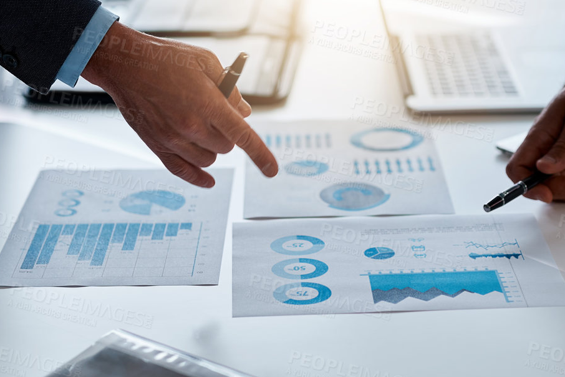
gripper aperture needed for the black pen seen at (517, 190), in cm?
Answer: 1.2 cm.
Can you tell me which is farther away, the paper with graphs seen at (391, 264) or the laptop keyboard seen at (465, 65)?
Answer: The laptop keyboard.
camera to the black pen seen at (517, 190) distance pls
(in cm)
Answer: 125.6 cm.
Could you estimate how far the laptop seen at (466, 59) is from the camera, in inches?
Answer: 61.7 in.
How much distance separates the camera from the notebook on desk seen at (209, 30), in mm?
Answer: 1601 mm.
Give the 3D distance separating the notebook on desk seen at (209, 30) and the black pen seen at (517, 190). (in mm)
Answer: 520 mm.
